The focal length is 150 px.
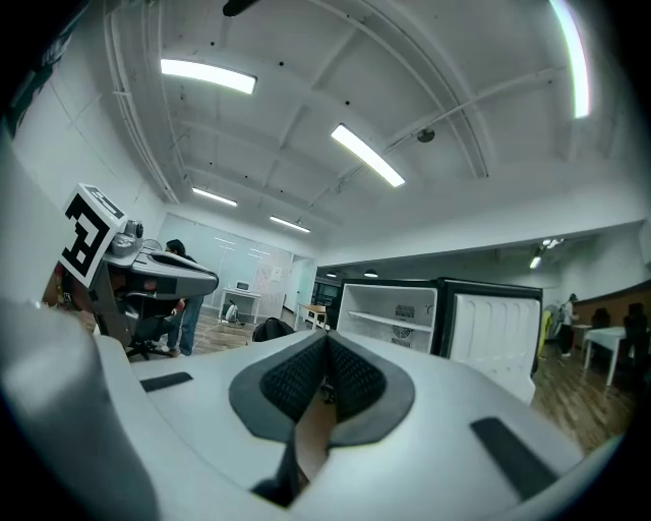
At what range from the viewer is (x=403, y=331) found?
570 mm

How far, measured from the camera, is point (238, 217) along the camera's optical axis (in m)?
4.13

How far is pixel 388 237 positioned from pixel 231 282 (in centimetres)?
417.1

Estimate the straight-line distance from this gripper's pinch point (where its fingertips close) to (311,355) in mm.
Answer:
19

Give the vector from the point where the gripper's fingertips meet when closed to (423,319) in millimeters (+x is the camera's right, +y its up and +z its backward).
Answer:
(381, -180, -420)

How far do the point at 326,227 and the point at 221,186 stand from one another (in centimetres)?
365.4

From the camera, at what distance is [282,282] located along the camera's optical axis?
4613 millimetres

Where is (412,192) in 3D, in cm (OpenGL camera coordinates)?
(186.1, 149.3, -299.7)

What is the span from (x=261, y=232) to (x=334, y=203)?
2.37 m

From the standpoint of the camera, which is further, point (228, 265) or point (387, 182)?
point (228, 265)

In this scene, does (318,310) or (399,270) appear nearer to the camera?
(318,310)

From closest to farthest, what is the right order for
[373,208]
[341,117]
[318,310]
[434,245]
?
1. [341,117]
2. [434,245]
3. [318,310]
4. [373,208]

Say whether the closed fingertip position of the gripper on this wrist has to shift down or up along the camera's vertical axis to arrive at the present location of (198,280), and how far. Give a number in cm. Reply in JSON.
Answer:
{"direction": "up", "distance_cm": 3.0}

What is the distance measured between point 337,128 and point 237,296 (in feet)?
13.10

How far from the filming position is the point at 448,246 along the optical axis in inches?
91.09

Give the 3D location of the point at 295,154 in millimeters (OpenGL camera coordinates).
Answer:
(-667, 2135, -2695)

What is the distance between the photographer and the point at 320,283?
571.0 centimetres

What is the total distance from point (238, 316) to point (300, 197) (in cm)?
357.2

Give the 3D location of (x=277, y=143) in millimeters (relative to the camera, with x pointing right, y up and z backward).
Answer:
(-1019, 2300, -2526)

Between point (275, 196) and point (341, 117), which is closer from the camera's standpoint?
point (341, 117)

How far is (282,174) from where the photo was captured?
3319mm

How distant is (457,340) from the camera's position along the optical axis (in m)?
0.27

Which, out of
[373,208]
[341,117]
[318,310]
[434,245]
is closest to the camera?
[341,117]

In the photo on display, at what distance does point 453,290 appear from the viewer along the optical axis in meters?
0.29

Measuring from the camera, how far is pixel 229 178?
3.25m

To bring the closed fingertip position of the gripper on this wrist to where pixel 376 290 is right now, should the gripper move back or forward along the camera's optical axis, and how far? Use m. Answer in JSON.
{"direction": "forward", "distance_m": 0.459}

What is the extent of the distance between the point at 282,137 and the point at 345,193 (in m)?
1.97
